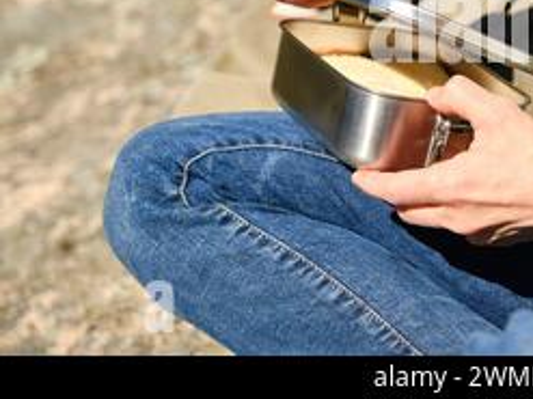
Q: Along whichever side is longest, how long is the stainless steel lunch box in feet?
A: 0.5 feet
